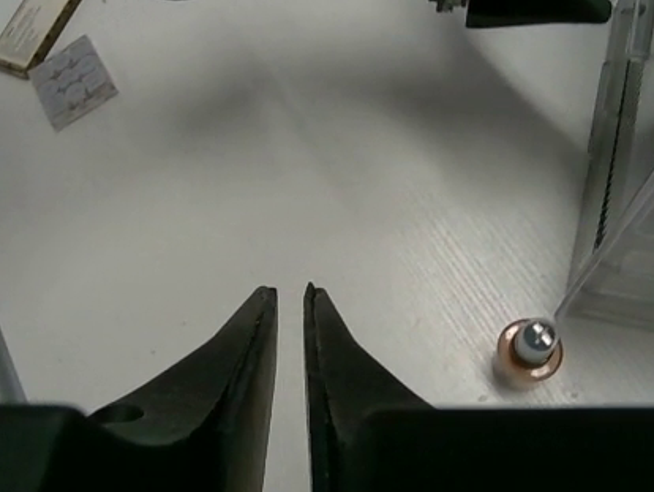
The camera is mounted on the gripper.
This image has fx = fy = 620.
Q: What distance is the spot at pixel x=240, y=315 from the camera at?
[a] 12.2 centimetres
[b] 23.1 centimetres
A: a
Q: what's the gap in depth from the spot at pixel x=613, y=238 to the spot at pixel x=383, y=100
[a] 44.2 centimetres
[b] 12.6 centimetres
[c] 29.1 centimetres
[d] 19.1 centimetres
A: d
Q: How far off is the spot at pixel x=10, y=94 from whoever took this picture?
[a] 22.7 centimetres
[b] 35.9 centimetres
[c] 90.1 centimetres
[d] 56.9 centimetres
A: d
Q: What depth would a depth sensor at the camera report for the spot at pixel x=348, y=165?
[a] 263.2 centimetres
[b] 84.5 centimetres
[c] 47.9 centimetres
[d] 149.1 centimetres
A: c
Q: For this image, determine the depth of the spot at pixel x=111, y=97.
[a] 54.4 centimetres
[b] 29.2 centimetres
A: a
